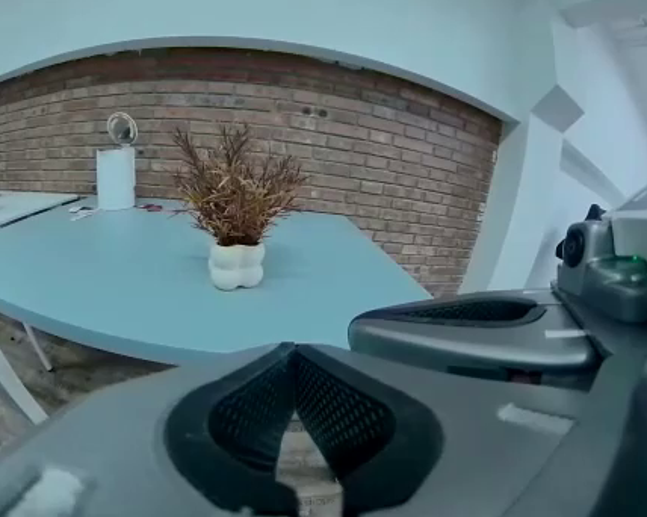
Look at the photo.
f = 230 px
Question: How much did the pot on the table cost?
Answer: Can't tell from the photo.

Question: Relative to the camera, is point (289, 126) nearer than point (333, 195)?
Answer: yes

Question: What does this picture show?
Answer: A robot gripper faces a pale blue table holding a brownish plant in a white pot and a white cylinder with a round mirror-like disc above it, with a brick wall behind.

Question: How much further from the lens than the plant @ (233, 198) is point (216, 73) in inches?
Answer: approximately 15.4 inches

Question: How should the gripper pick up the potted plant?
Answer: Grip it gently by the pot and keep it upright, so the brittle-looking leaves aren't crushed.

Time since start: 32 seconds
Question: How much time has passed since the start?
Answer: 32 seconds

Question: What is the true 3D distance from the plant @ (233, 198) to point (289, 126) in inches?
Answer: approximately 28.2 inches

Question: Next, the distance between point (387, 89) and point (216, 73). In inches, please.
Answer: approximately 28.8 inches

